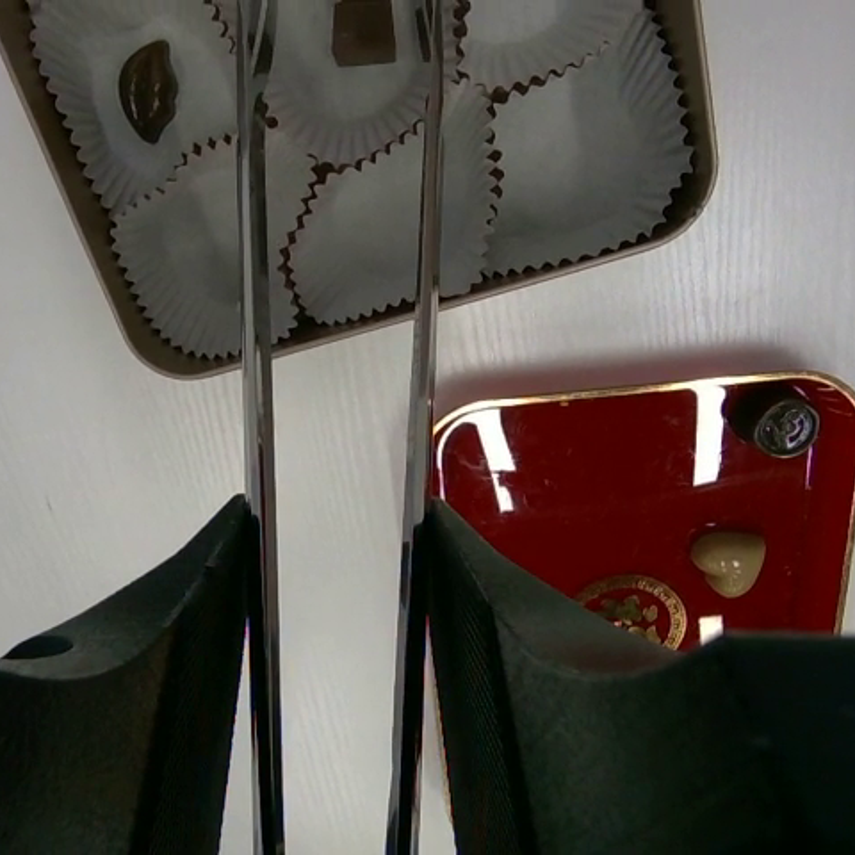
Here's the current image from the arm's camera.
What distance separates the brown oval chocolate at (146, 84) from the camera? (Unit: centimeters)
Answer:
22.6 centimeters
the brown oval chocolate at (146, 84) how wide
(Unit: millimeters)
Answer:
19 millimeters
